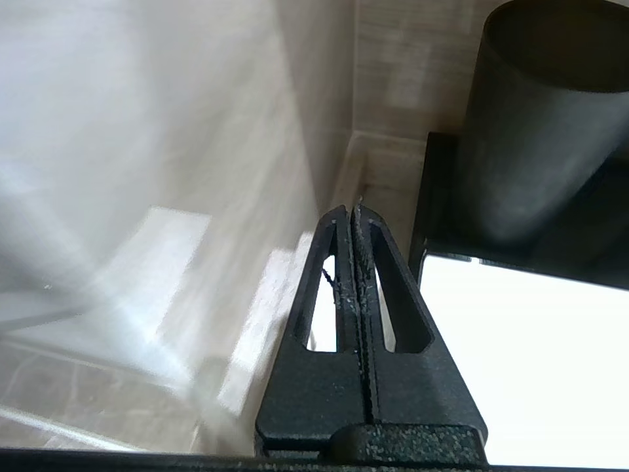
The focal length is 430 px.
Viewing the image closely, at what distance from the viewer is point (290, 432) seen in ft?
0.223

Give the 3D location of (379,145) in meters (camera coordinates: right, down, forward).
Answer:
(0.052, -0.072, 0.341)

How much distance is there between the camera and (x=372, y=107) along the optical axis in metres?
0.322

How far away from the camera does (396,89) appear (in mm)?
309

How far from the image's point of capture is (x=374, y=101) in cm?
31.9

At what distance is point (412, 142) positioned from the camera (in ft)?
1.105

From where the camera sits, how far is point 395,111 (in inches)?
12.66

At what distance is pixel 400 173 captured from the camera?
13.77 inches

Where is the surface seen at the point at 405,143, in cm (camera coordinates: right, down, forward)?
(7.3, -7.3, 33.7)

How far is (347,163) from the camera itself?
1.100ft

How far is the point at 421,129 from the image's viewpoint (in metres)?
0.332

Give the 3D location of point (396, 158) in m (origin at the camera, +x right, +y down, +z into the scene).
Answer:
(0.066, -0.062, 0.341)
